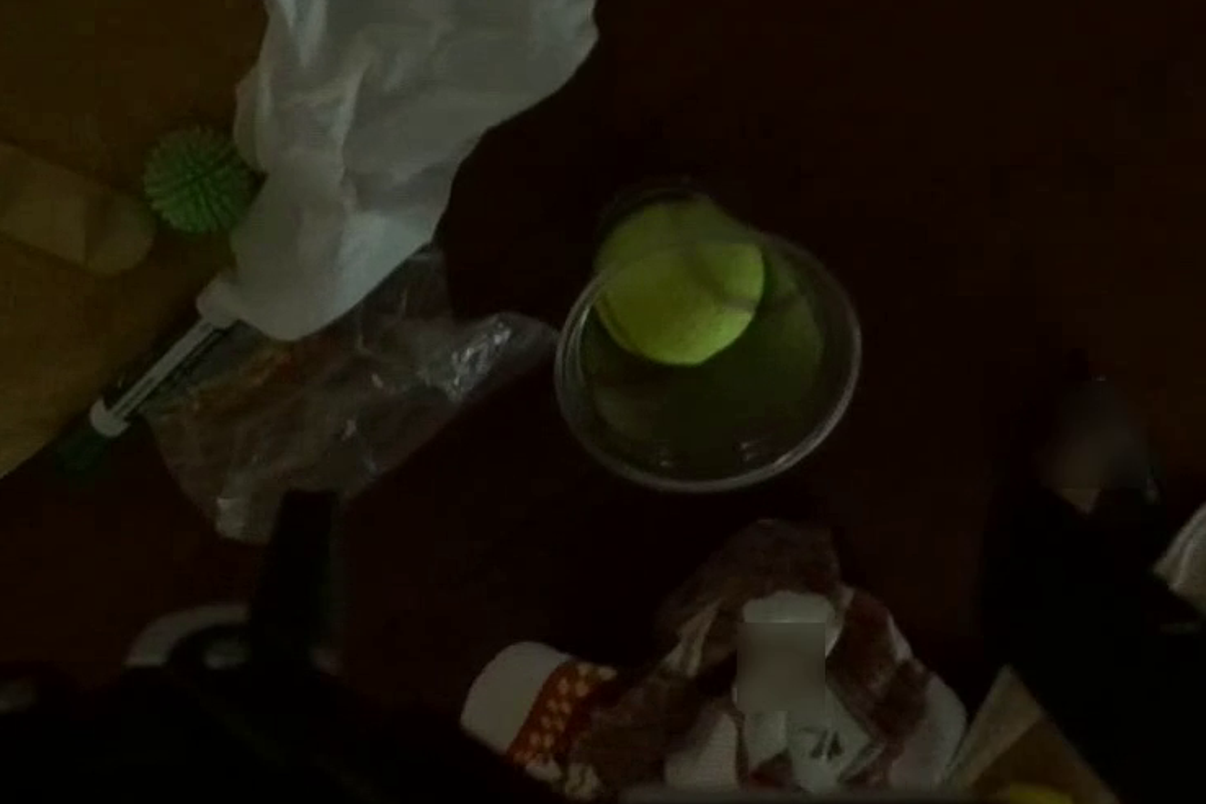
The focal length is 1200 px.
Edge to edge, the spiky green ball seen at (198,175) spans 3.9 cm.
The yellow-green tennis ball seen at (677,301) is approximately 5.3 cm in width.
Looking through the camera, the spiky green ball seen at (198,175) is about 42.7 cm away.
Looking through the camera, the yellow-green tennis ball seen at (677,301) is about 41.4 cm away.
